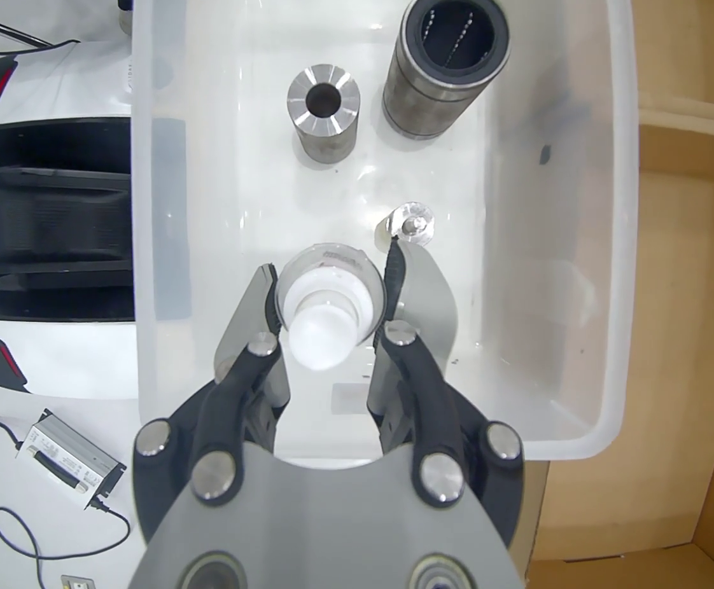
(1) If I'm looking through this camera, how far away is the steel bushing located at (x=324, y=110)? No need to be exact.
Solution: 15 cm
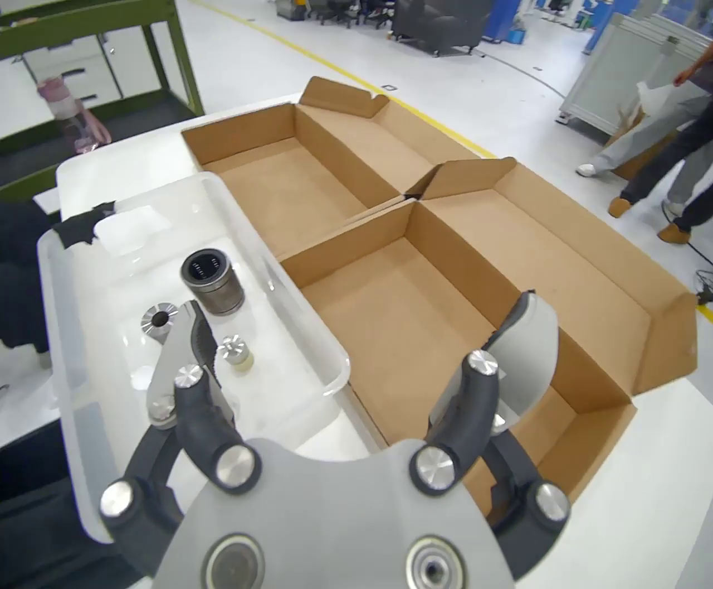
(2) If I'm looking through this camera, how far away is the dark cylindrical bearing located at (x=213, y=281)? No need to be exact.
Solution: 27 cm
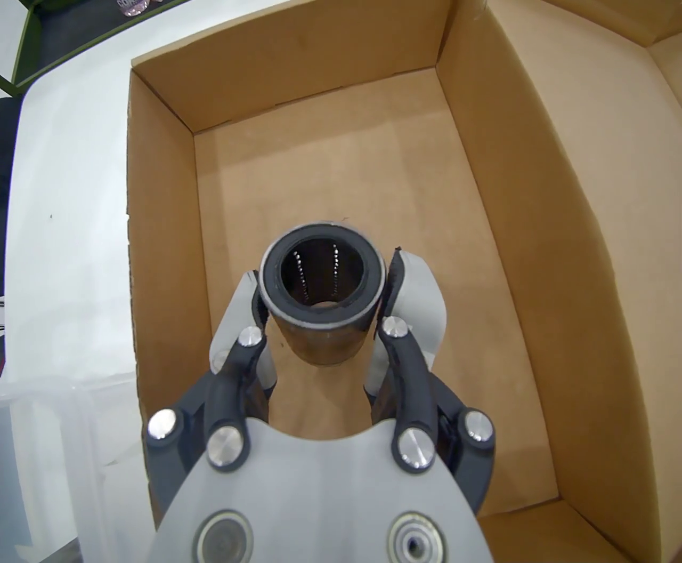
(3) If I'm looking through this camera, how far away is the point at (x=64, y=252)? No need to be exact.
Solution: 21 cm
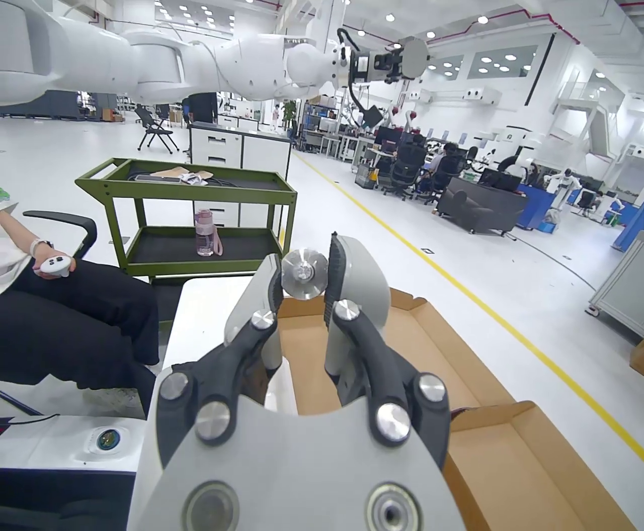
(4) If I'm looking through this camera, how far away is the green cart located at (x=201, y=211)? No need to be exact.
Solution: 101 cm
